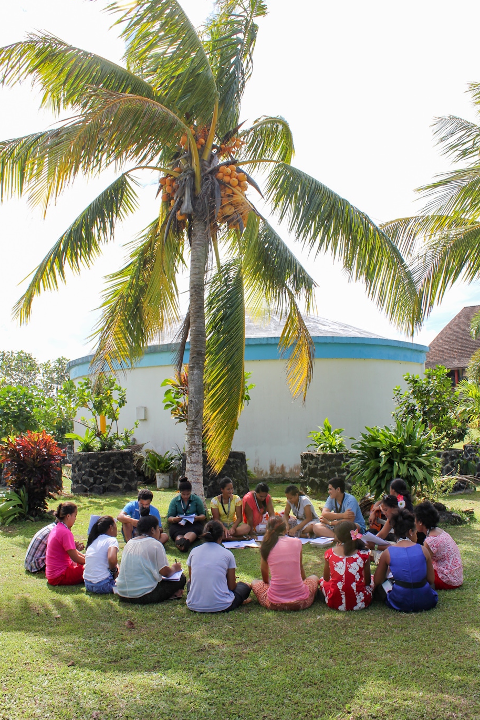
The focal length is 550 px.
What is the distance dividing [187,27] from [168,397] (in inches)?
284

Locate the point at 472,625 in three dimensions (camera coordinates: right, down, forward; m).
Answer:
(1.92, 2.19, 4.53)

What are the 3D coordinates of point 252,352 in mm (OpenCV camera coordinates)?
(332, -214, 14631)

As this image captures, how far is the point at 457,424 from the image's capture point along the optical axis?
12.2 m

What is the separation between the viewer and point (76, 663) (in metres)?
3.97

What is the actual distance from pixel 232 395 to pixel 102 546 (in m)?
2.91

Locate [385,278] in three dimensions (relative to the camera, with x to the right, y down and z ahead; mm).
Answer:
(2233, -1253, 8371)

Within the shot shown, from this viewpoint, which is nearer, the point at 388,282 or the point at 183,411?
the point at 388,282

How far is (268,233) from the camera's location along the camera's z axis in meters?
9.24

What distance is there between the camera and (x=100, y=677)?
12.2 ft

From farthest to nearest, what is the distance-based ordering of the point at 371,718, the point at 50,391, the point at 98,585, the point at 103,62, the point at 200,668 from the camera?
the point at 50,391
the point at 103,62
the point at 98,585
the point at 200,668
the point at 371,718

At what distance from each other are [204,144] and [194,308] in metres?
2.71

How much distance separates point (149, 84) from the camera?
25.8ft

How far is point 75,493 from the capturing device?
1292cm

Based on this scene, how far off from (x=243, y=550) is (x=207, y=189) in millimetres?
5542

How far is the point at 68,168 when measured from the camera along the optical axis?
6.69m

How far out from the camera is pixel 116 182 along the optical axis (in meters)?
8.95

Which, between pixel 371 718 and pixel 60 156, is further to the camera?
pixel 60 156

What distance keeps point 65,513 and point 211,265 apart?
17.2ft

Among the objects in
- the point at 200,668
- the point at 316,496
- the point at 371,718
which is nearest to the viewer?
the point at 371,718

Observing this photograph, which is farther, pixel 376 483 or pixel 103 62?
pixel 376 483

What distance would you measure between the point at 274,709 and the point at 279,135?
374 inches

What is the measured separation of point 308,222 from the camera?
854 cm
